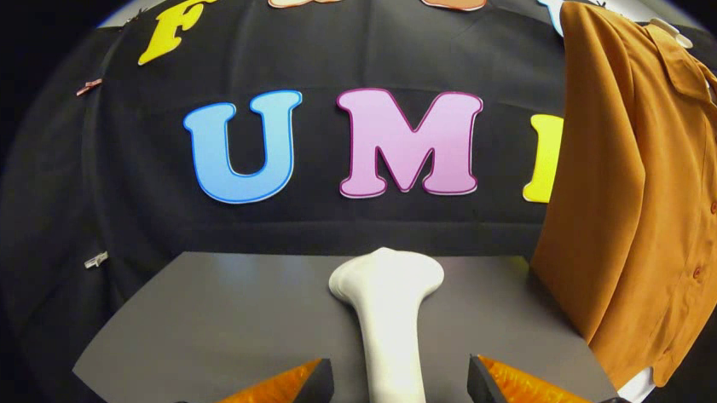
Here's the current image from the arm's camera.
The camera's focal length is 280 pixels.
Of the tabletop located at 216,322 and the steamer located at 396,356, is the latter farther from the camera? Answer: no
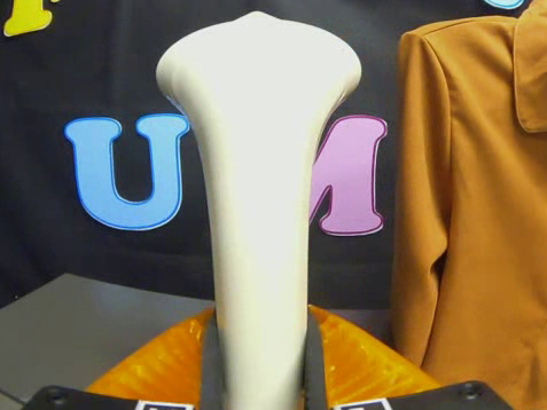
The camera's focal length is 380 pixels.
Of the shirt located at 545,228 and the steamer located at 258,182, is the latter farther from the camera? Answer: no
